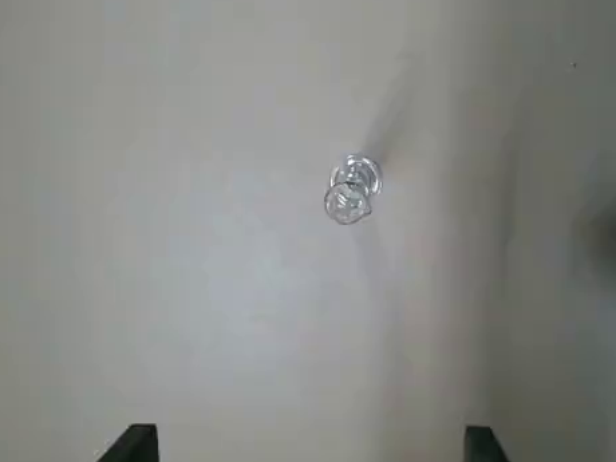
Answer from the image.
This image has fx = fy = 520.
distance from camera to point (295, 192):
607 millimetres
direct distance point (295, 192)–point (328, 376):
232 millimetres
depth reading for point (328, 376):
638 millimetres
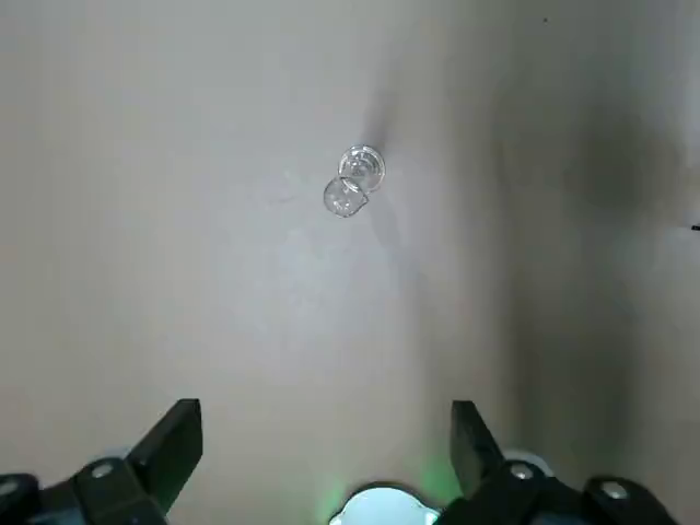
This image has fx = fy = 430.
distance from camera to point (603, 48):
484 millimetres
direct distance point (603, 48)–point (617, 270):
275 millimetres
depth reading for point (585, 416):
632 millimetres
